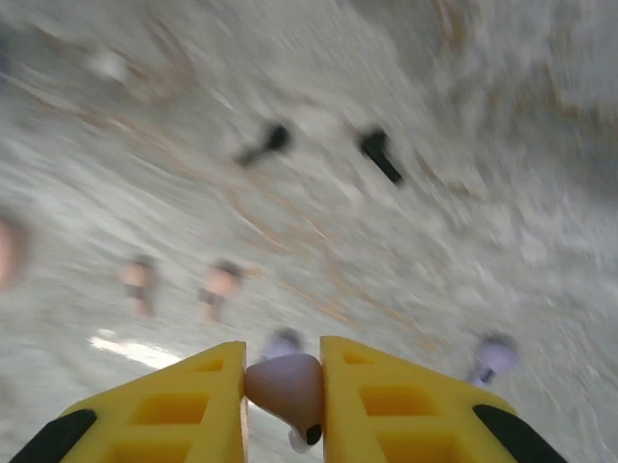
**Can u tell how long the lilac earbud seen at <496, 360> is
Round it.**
2 centimeters

